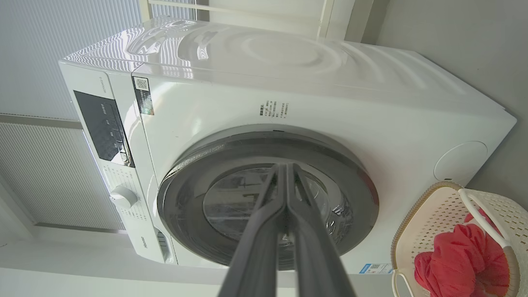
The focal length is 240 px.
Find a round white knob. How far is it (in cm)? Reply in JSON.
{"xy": [123, 197], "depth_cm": 51.9}
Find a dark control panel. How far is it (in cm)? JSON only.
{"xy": [102, 125], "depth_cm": 42.7}
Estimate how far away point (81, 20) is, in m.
1.166
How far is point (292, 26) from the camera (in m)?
1.211
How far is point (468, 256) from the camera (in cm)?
40.9
